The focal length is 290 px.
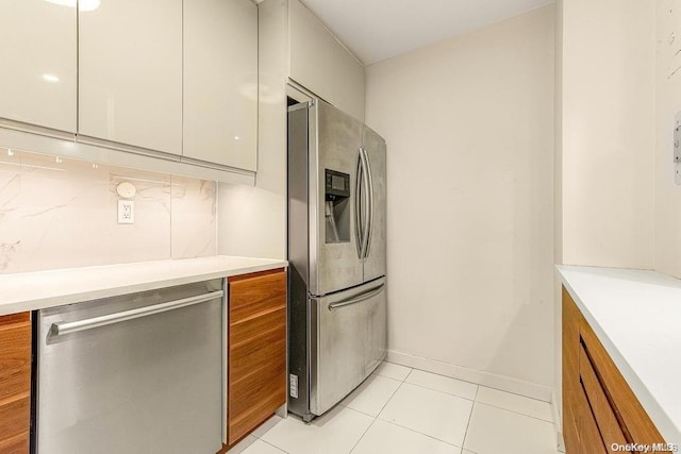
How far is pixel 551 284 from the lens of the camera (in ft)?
6.10

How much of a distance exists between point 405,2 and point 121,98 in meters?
1.67

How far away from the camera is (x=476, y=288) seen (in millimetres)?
2090

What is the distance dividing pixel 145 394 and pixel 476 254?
2012mm

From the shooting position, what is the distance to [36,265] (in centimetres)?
127

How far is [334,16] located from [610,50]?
151 centimetres

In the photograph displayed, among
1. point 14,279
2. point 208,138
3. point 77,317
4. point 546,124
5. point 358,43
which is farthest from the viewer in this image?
point 358,43

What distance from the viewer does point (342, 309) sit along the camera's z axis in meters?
1.78

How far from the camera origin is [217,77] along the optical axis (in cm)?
158

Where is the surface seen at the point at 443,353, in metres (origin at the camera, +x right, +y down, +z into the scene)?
(0.77, 0.95, 2.20)

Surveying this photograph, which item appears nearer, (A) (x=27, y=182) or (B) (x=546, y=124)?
(A) (x=27, y=182)

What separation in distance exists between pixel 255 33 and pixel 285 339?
1847mm

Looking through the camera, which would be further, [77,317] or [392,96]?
[392,96]

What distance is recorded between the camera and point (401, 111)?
7.81 feet

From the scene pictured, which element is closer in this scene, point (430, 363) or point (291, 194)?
point (291, 194)

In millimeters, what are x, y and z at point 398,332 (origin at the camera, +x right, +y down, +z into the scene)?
(472, 857, 2389)

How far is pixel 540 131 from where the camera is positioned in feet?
6.20

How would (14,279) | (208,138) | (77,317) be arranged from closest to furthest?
(77,317), (14,279), (208,138)

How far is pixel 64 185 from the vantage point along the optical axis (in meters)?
1.34

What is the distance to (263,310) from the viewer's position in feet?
5.01

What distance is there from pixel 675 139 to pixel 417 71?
165cm

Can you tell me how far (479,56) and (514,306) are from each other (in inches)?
69.2

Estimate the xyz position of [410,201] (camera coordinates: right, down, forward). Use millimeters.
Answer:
(556, -204, 2344)
